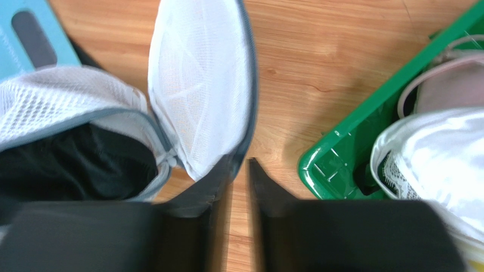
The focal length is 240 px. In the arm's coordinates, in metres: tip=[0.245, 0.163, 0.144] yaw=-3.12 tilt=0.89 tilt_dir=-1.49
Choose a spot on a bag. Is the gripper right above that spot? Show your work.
Bag: pixel (449, 84)
Spot straight below the gripper: (247, 151)
Gap right in the picture ≈ 0.183 m
Gap up in the picture ≈ 0.061 m
Picture right, in the arm's axes = (cos(yaw), sin(yaw)) = (cos(-3.12), sin(-3.12)) = (-1.000, -0.022)
Picture up, in the arm's axes = (-sin(yaw), cos(yaw)) = (0.022, -1.000)
Move = gap right · picture right + gap up · picture up = 0.183 · (-1.000, -0.022) + 0.061 · (0.022, -1.000) = (-0.182, -0.065) m
Target = tip + move = (0.245, 0.163) + (-0.182, -0.065) = (0.063, 0.098) m
Length of the move = √((-0.182)² + (-0.065)²) = 0.193 m
Lined up (within 0.02 m)? 0.193 ≥ 0.02, so no
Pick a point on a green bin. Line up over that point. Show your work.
Green bin: pixel (335, 159)
Spot straight below the gripper: (247, 151)
Gap right in the picture ≈ 0.095 m
Gap up in the picture ≈ -0.010 m
Picture right, in the arm's axes = (cos(yaw), sin(yaw)) = (cos(-3.12), sin(-3.12)) = (-1.000, -0.022)
Picture up, in the arm's axes = (-sin(yaw), cos(yaw)) = (0.022, -1.000)
Move = gap right · picture right + gap up · picture up = 0.095 · (-1.000, -0.022) + (-0.010) · (0.022, -1.000) = (-0.095, 0.008) m
Target = tip + move = (0.245, 0.163) + (-0.095, 0.008) = (0.150, 0.171) m
Length of the move = √((-0.095)² + 0.008²) = 0.095 m
Lined up before moving (within 0.02 m)? 0.095 ≥ 0.02, so no
